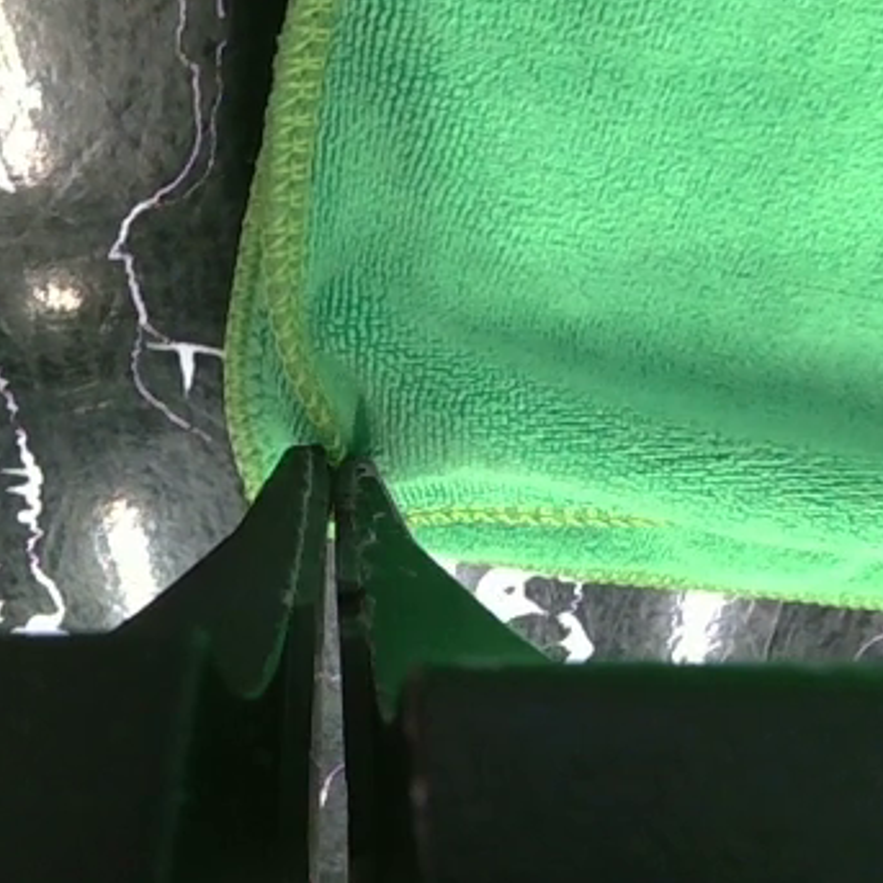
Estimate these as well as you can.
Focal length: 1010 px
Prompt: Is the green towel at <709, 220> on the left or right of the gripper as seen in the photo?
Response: right

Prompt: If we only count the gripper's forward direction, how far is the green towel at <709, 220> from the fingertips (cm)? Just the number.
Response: 2.4

